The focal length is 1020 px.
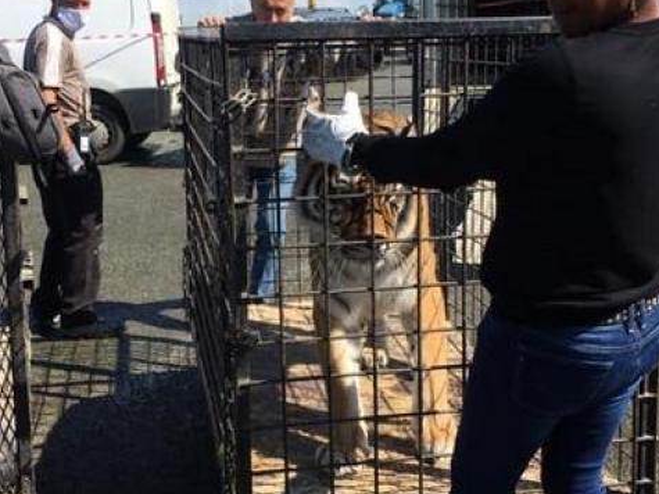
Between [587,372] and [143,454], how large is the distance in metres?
2.36

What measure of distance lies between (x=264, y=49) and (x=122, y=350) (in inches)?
109

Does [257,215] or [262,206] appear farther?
[257,215]

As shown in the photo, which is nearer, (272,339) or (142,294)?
(272,339)

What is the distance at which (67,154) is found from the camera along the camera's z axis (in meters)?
4.79

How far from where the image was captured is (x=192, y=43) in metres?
3.87

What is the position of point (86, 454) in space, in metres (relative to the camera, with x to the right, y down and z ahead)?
(-0.96, 0.82, 4.02)

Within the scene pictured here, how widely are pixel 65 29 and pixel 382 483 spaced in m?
3.10

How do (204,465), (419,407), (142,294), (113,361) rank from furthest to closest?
(142,294) → (113,361) → (204,465) → (419,407)

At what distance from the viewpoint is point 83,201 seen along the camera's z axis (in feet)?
17.3

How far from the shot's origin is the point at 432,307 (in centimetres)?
348

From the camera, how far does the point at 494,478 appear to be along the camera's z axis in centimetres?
226

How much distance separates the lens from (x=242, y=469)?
3053 mm

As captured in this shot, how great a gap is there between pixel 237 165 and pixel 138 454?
1.54 metres

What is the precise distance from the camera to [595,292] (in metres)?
2.07

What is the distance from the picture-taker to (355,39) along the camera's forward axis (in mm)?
2816

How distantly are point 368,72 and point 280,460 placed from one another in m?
1.51

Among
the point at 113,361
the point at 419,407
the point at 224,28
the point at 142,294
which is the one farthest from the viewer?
the point at 142,294

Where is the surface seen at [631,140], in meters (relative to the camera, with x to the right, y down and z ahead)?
(0.58, -0.20, 1.97)

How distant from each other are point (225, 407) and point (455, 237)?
35.6 inches

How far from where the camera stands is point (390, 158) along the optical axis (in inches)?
86.3

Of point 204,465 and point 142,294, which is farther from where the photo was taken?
point 142,294

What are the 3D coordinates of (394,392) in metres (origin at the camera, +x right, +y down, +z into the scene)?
(0.27, 0.60, 4.22)
